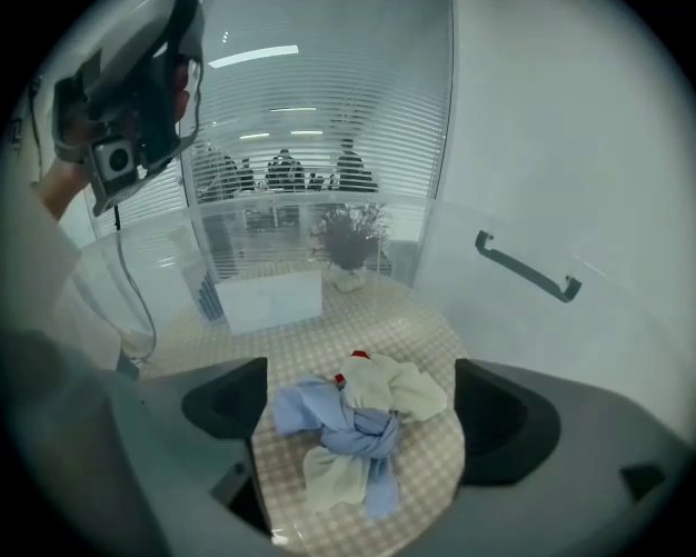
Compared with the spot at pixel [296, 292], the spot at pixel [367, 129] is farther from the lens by 116 millimetres.
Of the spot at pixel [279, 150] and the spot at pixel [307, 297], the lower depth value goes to the spot at pixel [307, 297].
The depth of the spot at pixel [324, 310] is 394 millimetres.
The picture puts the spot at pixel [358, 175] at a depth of 556 millimetres.
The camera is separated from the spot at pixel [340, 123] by 451 millimetres.
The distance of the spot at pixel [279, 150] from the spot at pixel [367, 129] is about 311 millimetres.
